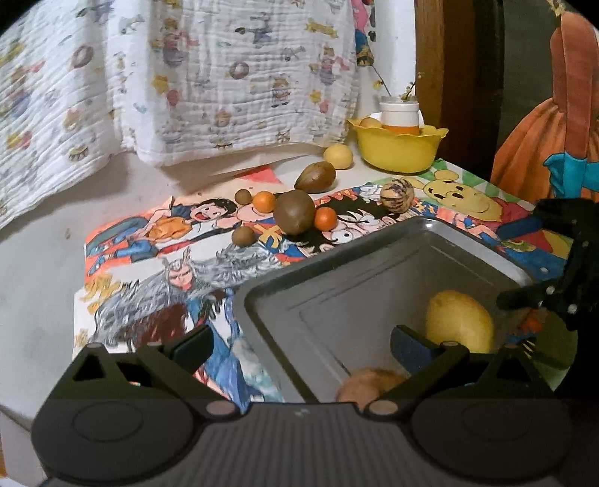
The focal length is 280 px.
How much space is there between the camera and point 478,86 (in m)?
0.565

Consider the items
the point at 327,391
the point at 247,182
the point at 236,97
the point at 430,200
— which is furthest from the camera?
the point at 247,182

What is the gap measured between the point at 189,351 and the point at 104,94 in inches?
16.06

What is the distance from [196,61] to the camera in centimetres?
32.2

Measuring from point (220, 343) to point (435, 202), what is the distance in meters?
0.403

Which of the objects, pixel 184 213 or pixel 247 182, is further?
pixel 247 182

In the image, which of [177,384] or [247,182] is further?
[247,182]

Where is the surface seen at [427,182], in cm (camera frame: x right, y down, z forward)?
(25.9, -15.9, 51.5)

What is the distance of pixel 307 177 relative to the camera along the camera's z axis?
45.0 centimetres

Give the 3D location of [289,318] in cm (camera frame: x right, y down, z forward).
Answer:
(-1.2, 5.4, 24.9)

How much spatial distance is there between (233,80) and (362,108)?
334 mm

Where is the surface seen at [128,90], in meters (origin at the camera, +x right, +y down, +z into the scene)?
(-0.238, -0.230, 0.270)

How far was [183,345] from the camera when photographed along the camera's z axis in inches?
4.05

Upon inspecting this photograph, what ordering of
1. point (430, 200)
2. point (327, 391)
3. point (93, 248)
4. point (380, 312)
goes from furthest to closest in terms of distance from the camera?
point (430, 200)
point (93, 248)
point (380, 312)
point (327, 391)

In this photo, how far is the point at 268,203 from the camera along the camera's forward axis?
1.338ft

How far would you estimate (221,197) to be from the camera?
1.538ft

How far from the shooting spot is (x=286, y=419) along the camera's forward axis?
0.055 meters

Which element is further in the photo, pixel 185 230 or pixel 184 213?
pixel 184 213

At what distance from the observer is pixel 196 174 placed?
433 mm

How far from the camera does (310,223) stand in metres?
0.354

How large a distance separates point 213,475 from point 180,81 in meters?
0.441

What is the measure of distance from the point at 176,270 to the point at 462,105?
2.505 ft

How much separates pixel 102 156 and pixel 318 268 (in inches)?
13.92
